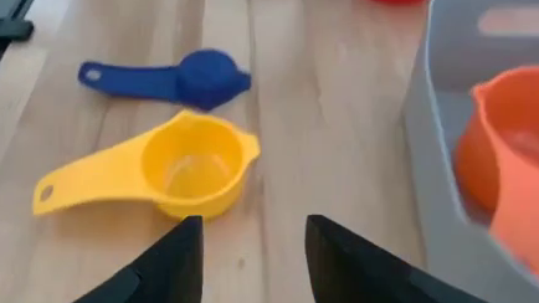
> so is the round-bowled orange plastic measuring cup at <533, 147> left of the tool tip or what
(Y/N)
N
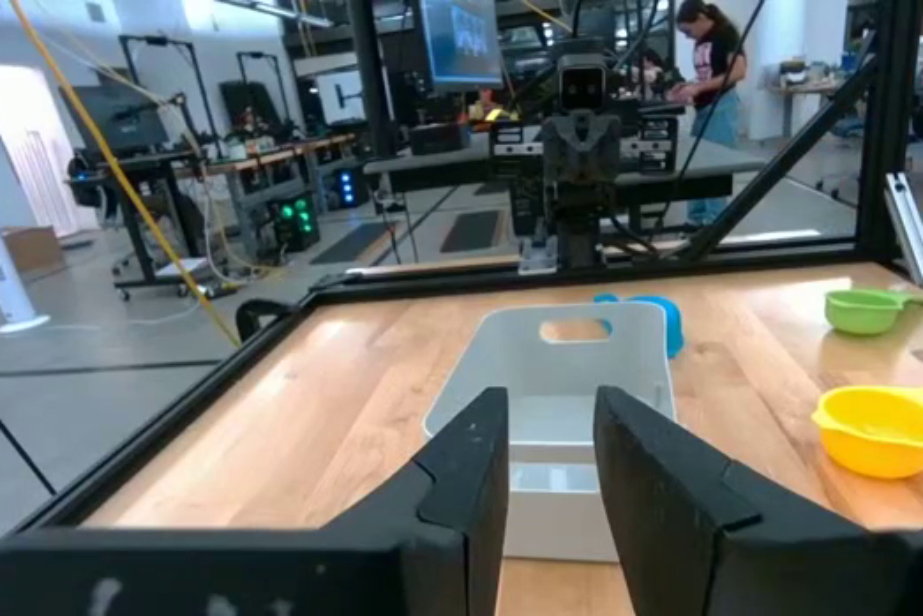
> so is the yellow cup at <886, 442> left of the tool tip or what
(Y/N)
N
